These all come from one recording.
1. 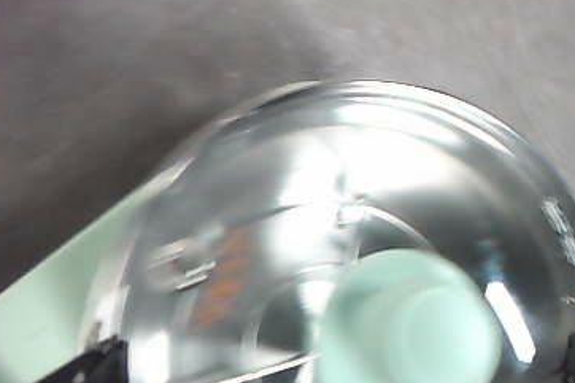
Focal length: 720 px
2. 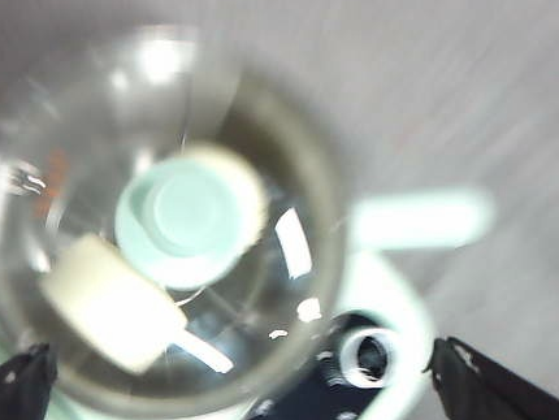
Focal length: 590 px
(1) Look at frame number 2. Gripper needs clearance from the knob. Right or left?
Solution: Left
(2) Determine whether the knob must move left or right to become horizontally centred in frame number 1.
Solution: Left
